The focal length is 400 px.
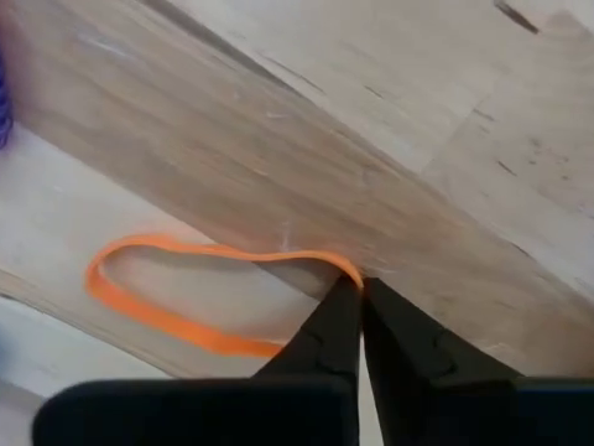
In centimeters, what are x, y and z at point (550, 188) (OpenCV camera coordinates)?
(5.9, -0.8, 8.8)

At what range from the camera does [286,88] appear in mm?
86

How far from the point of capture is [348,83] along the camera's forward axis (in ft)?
0.275

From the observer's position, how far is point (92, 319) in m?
0.119

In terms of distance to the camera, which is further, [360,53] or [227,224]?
[227,224]

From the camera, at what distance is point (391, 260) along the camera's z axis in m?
0.100

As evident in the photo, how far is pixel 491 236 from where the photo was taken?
95mm

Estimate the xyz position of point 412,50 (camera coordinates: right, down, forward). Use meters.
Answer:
(0.024, -0.035, 0.080)

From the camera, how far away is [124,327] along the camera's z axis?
11.9cm

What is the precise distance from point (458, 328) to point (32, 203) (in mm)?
115

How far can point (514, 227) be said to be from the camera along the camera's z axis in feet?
0.306

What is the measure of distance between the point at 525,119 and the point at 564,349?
2.69 inches

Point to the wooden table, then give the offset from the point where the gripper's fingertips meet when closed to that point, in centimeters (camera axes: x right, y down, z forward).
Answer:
(519,162), offset (3.1, -3.2, -2.1)

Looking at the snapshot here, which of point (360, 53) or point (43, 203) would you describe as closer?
point (360, 53)

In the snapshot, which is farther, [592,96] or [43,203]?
[43,203]

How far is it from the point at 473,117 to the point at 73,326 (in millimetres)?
121

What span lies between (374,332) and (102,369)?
9.0 cm

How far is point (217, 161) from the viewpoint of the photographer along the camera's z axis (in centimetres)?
9.5
